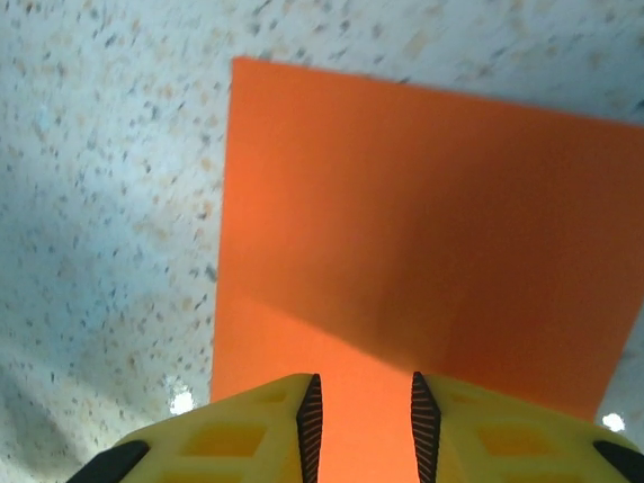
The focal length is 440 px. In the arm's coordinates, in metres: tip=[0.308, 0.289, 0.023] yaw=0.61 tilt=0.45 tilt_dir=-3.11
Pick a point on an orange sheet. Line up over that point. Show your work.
Orange sheet: at (465, 238)
Going straight down, the gripper lands at: (388, 363)
Error right in the picture ≈ 0.017 m
Error up in the picture ≈ 0.032 m
Picture right, in the arm's axes = (cos(yaw), sin(yaw)) = (cos(0.61), sin(0.61)) = (0.820, 0.573)
Picture up, in the arm's axes = (-sin(yaw), cos(yaw)) = (-0.573, 0.820)
Move = error right × picture right + error up × picture up = 0.017 × (0.820, 0.573) + 0.032 × (-0.573, 0.820) = (-0.004, 0.036) m
New position = tip + move = (0.308, 0.289) + (-0.004, 0.036) = (0.304, 0.325) m
Distance to move = √((-0.004)² + 0.036²) = 0.036 m
Lined up before the move (within 0.02 m)? 0.036 ≥ 0.02, so no
